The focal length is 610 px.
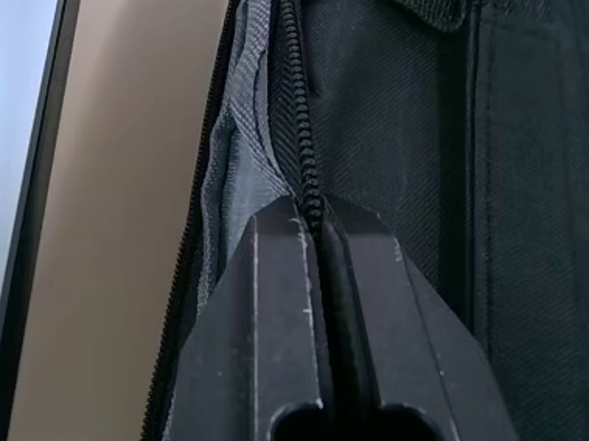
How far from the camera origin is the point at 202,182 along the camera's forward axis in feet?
0.382

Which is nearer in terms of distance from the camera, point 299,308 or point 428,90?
point 299,308

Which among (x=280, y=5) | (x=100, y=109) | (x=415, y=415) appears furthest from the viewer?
(x=100, y=109)

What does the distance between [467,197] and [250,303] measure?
2.57 inches

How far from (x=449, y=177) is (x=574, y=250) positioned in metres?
0.028

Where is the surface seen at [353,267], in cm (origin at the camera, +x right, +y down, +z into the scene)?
(0.7, 0.5, 7.3)

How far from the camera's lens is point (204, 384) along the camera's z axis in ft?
0.202

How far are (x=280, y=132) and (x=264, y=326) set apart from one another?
0.141ft

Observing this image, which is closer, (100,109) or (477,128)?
(477,128)

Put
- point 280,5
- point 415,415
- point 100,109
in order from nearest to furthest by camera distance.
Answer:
point 415,415, point 280,5, point 100,109

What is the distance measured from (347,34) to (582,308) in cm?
7.0

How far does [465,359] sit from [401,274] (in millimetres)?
12

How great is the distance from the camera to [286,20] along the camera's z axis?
0.355 ft

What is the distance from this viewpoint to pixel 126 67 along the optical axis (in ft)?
0.628

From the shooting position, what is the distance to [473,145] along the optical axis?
124 millimetres

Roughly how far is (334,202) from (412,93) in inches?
1.85

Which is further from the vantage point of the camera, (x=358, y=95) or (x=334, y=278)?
(x=358, y=95)

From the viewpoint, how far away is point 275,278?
2.77 inches

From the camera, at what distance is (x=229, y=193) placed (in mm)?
110

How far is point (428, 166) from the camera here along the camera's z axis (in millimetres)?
121

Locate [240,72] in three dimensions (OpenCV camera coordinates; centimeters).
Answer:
(-1.0, -2.7, 10.9)

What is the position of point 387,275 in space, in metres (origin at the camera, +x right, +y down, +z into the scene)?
(0.011, 0.006, 0.072)

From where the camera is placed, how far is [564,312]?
11.6 cm
